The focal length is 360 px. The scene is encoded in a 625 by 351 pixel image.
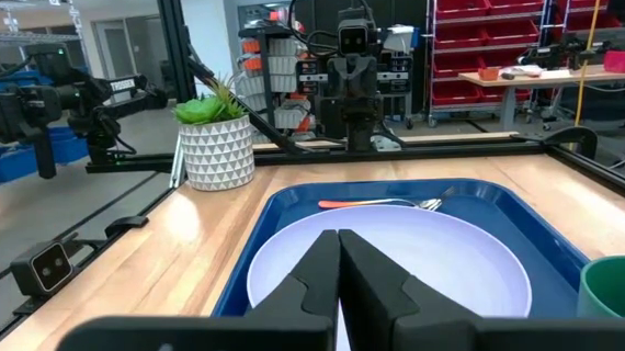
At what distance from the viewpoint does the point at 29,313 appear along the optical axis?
1.141 feet

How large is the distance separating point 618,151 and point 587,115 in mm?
376

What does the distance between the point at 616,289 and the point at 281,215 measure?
0.390m

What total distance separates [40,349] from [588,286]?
42.3cm

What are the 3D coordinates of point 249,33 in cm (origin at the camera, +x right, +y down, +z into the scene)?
(-34.3, -76.5, 190.8)

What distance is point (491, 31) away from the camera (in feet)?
13.068

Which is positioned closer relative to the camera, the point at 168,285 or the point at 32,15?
the point at 168,285

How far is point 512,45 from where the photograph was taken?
3970 mm

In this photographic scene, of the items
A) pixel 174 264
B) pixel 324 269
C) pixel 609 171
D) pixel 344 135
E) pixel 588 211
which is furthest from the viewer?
pixel 344 135

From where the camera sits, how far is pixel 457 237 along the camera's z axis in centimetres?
38.9

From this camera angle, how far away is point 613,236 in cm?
41.6

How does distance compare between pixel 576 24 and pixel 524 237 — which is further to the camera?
pixel 576 24

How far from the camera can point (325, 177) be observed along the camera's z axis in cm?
66.5

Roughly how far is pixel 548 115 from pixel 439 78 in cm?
118.8

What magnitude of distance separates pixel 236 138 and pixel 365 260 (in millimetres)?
559

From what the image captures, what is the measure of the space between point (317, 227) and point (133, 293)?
21.3cm

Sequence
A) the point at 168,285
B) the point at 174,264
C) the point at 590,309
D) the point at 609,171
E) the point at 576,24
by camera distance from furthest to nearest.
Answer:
the point at 576,24, the point at 609,171, the point at 174,264, the point at 168,285, the point at 590,309

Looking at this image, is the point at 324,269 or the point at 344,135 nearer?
the point at 324,269

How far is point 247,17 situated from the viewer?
12.025ft

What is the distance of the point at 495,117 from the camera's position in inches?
164.02

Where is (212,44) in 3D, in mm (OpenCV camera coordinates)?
(-1052, -1366, 3677)

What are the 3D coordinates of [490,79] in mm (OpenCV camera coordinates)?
(1198, -645, 2423)

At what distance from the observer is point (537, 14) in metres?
3.874
